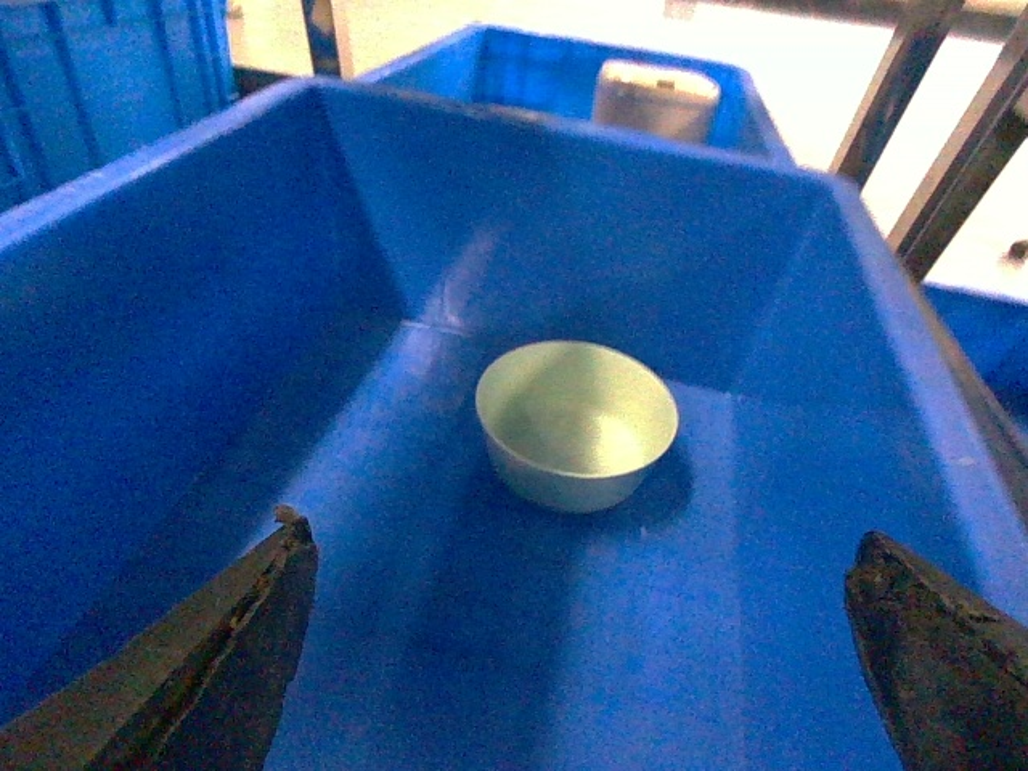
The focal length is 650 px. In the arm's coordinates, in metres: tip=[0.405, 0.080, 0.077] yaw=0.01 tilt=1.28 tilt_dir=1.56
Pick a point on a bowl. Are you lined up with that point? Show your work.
Bowl: pixel (575, 416)
Where the gripper would land if it went straight down: below the image
Offset right in the image ≈ 0.033 m
Offset up in the image ≈ 0.245 m
Image right, in the arm's axes = (cos(yaw), sin(yaw)) = (cos(0.01), sin(0.01)) = (1.000, 0.010)
Image up, in the arm's axes = (-sin(yaw), cos(yaw)) = (-0.010, 1.000)
Move = offset right × image right + offset up × image up = 0.033 × (1.000, 0.010) + 0.245 × (-0.010, 1.000) = (0.031, 0.245) m
New position = tip + move = (0.405, 0.080) + (0.031, 0.245) = (0.436, 0.325) m
Length of the move = √(0.031² + 0.245²) = 0.247 m
Lined up (within 0.02 m)? 0.247 ≥ 0.02, so no
